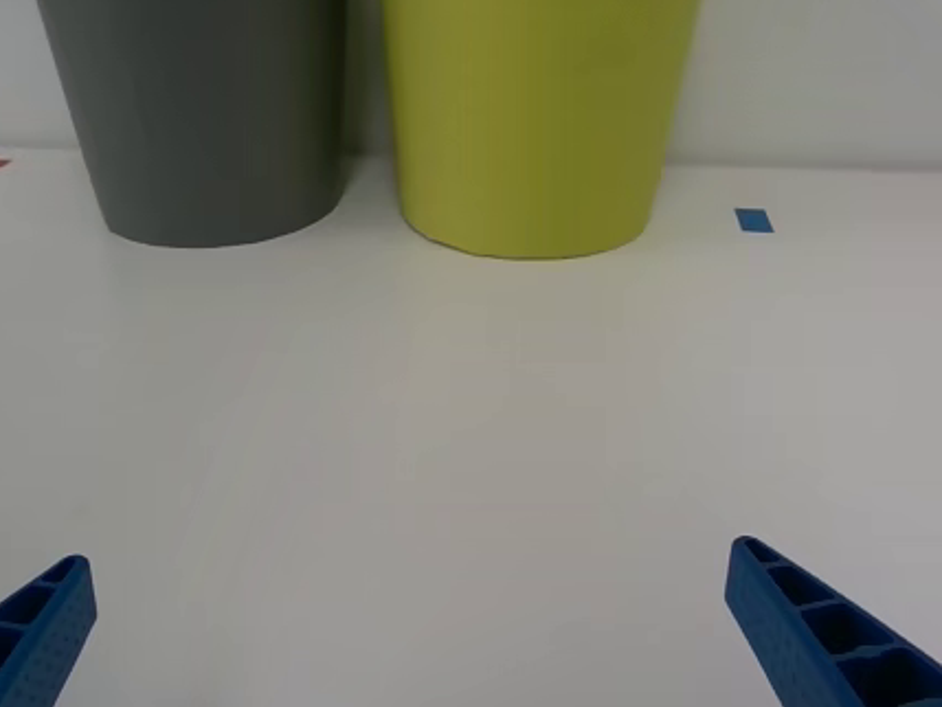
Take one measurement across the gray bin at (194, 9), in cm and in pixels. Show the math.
Real size ≈ 16.4 cm
Edges: (47, 26), (343, 26)
Size in the image = 343 − 47 = 296 px
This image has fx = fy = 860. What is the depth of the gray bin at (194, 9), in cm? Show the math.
Distance = focal length × real size ÷ size in the image = 860 × 16.4 ÷ 296 = 47.6 cm
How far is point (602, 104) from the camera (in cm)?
44.4
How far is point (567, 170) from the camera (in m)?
0.461
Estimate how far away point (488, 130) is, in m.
0.454
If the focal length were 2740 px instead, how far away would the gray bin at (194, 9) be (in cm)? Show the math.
Distance = focal length × real size ÷ size in the image = 2740 × 16.4 ÷ 296 = 151.8 cm
